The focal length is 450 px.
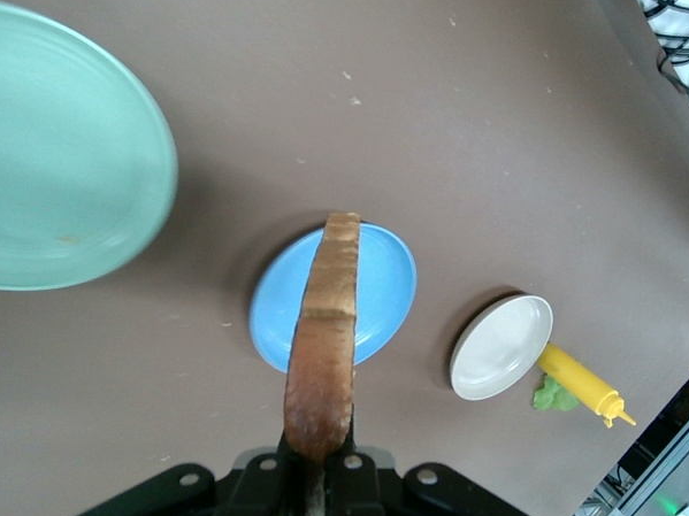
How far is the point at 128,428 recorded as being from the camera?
1.578ft

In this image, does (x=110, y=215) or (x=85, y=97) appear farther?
(x=110, y=215)

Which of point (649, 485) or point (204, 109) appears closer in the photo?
point (204, 109)

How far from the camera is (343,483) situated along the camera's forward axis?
0.106 meters

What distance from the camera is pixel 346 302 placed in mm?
147

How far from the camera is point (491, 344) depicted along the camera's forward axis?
0.716 m

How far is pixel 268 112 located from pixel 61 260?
0.214m

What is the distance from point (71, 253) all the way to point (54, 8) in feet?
0.594

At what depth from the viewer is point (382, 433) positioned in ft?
2.306

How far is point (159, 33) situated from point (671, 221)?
0.876 metres

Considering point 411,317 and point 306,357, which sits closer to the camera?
point 306,357

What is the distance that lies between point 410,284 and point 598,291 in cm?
46.2

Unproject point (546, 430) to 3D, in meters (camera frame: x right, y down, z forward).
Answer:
(0.454, 0.388, 0.987)

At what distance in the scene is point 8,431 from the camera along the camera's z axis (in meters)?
0.422

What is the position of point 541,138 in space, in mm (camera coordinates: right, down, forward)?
(247, -150, 556)

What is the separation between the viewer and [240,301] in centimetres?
47.2

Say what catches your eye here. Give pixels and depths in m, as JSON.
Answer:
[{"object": "empty blue plate", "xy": [382, 276], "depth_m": 0.531}]

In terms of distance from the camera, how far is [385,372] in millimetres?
635
